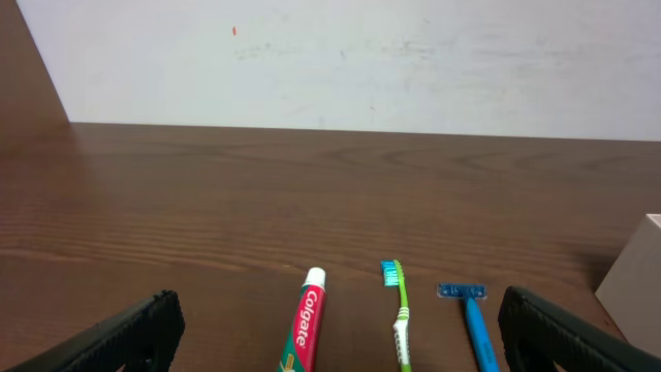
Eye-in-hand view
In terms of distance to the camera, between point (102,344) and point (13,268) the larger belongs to point (13,268).
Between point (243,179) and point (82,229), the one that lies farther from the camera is point (243,179).
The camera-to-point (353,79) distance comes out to 55.6 cm.
